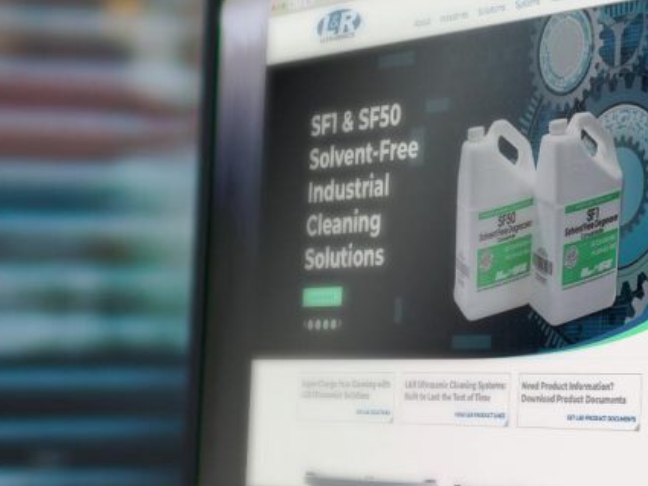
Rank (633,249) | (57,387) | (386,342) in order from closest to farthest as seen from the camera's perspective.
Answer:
(633,249) → (386,342) → (57,387)

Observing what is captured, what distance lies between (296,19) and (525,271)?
1.00ft

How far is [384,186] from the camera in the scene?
3.31 feet

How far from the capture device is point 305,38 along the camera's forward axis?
3.56 feet

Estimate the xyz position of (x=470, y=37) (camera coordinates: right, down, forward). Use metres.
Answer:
(0.10, -0.13, 0.96)

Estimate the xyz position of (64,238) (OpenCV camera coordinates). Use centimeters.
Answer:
(-29, 0, 167)

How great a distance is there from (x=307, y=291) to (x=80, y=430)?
679 millimetres

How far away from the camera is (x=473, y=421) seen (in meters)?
0.92

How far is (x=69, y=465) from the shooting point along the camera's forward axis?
166 centimetres

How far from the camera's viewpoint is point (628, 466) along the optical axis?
2.72 feet

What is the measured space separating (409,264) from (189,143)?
79cm

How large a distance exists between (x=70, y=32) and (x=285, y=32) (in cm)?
65

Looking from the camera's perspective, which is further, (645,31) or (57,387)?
(57,387)

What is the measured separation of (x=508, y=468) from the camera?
2.93ft

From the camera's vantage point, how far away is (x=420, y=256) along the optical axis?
973 millimetres

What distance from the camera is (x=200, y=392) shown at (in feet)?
3.76

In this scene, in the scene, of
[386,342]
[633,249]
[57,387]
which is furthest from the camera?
[57,387]

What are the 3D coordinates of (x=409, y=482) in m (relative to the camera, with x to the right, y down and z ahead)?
(0.06, 0.16, 0.95)

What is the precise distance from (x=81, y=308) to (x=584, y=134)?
916mm

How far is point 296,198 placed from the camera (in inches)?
42.5

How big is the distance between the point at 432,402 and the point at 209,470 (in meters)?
0.24

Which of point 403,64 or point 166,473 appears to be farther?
point 166,473

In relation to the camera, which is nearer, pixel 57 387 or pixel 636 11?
pixel 636 11
